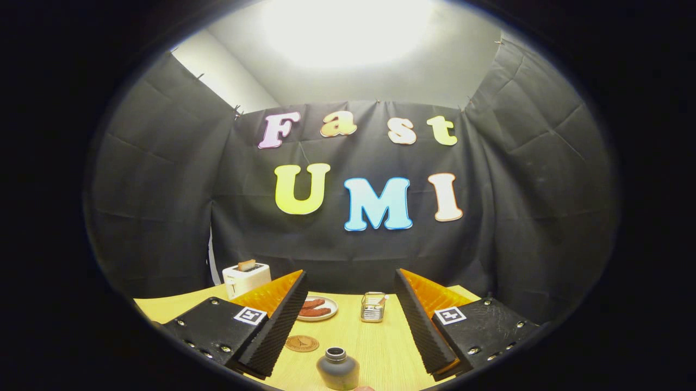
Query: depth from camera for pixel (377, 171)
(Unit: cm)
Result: 87.8 cm
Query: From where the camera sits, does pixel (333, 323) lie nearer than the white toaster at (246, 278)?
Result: Yes
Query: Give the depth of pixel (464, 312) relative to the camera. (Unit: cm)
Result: 6.0 cm
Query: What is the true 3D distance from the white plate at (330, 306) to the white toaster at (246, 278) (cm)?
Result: 32.5 cm
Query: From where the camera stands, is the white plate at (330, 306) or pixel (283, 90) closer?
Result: The white plate at (330, 306)
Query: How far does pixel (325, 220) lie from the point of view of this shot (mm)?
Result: 847 mm
